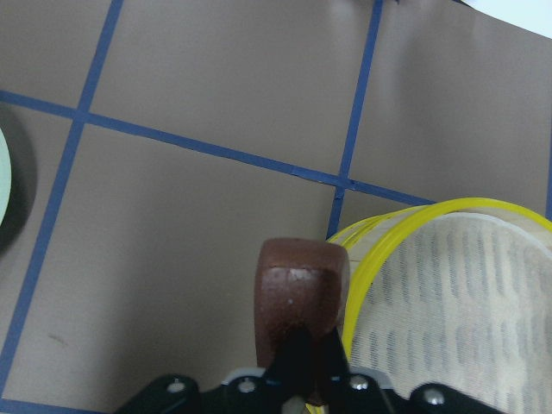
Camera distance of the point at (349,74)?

40.8 cm

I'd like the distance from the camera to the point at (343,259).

15.4 cm

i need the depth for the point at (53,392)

31.4 cm

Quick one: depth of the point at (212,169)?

36.5 cm

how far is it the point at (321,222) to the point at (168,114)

17.3 cm

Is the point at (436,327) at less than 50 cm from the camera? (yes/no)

yes

